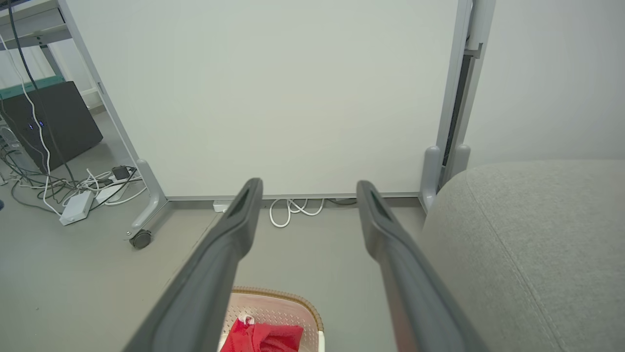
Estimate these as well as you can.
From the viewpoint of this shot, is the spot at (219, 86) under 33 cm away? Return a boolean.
False
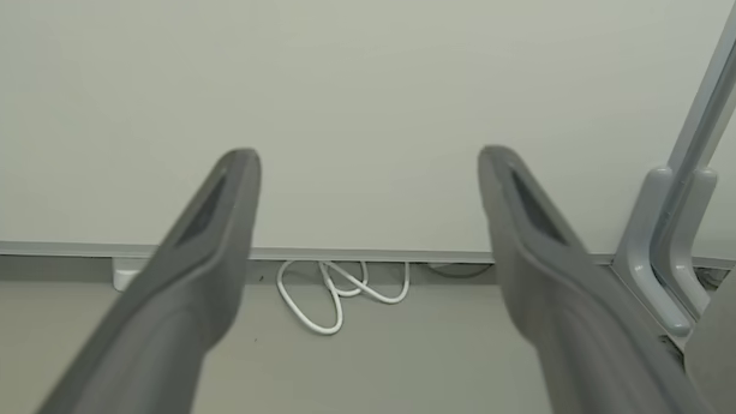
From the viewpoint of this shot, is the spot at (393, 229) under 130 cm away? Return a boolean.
True
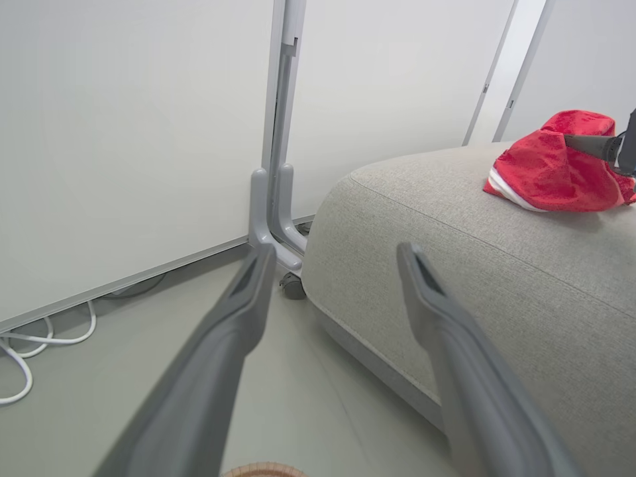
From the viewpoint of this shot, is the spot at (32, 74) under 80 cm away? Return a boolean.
True
